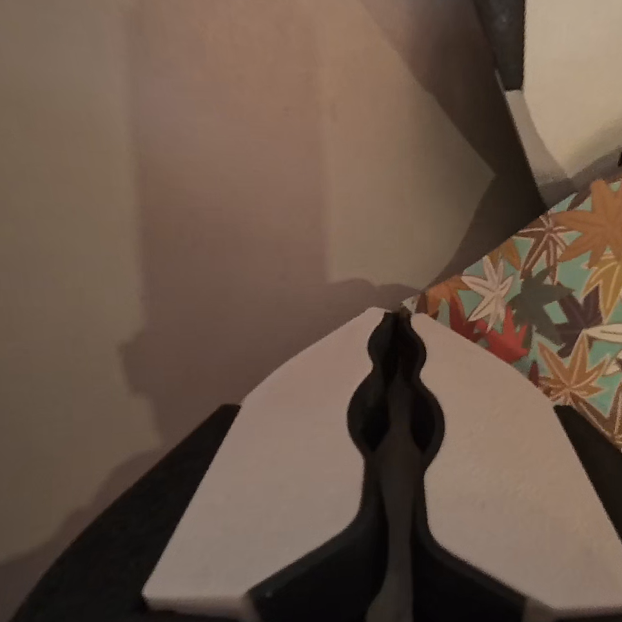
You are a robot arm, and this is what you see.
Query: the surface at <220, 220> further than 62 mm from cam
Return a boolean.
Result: true
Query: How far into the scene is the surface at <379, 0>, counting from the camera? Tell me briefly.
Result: I'd estimate 148 mm.
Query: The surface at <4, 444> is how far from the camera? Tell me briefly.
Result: The depth is 163 mm.
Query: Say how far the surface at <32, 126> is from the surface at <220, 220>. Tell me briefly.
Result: It comes to 55 mm.
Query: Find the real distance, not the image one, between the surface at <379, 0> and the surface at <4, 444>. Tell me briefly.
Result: About 162 mm.
